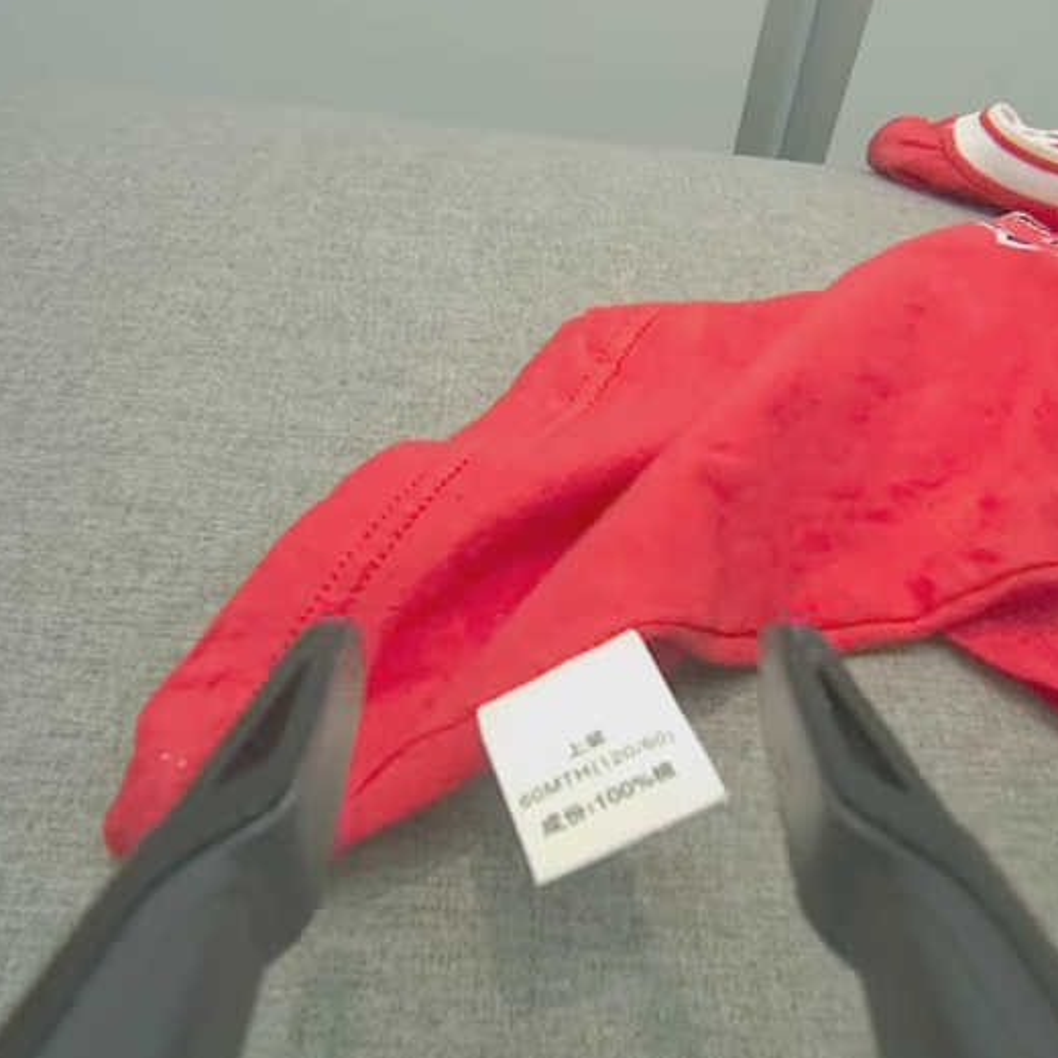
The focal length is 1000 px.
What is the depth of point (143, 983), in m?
0.07
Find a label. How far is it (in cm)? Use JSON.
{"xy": [605, 778], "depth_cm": 12.5}
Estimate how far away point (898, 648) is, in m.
0.19
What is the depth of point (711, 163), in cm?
37.2
